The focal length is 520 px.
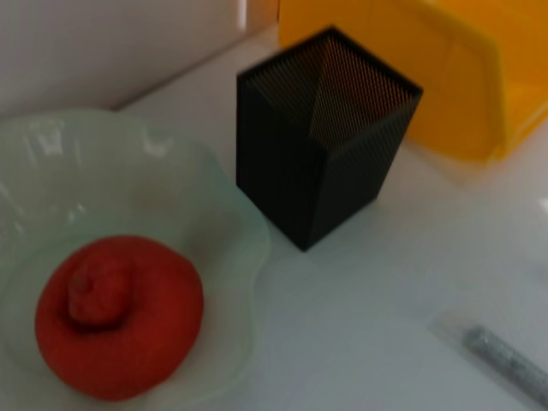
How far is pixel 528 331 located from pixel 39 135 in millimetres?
312

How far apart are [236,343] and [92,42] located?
22.9 centimetres

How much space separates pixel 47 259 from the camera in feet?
1.051

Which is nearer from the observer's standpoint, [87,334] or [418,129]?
[87,334]

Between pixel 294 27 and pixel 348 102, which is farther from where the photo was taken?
pixel 294 27

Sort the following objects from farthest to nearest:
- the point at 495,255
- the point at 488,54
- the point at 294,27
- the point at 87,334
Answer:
the point at 294,27, the point at 495,255, the point at 488,54, the point at 87,334

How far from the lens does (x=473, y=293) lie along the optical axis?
0.328 m

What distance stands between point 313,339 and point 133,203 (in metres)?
0.143

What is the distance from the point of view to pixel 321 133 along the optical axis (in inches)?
13.50

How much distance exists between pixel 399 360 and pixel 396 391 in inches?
0.71

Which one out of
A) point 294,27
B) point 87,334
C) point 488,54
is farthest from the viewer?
point 294,27

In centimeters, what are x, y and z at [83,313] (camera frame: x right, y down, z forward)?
(-8.6, 4.9, 24.6)

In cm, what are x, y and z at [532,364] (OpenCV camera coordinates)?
(15.2, 9.0, 30.4)

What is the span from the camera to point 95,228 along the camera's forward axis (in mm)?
334

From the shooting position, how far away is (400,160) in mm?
384

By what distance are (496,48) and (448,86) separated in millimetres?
48

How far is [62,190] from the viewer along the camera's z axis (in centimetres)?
32.8

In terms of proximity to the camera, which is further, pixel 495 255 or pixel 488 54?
pixel 495 255

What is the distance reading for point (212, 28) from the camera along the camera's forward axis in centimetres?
42.7

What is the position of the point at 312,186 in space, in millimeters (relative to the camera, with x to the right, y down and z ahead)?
(24, -12, 278)

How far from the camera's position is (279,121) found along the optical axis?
267 millimetres

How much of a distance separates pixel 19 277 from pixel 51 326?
0.078 metres

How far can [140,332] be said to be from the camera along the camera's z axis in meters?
0.246
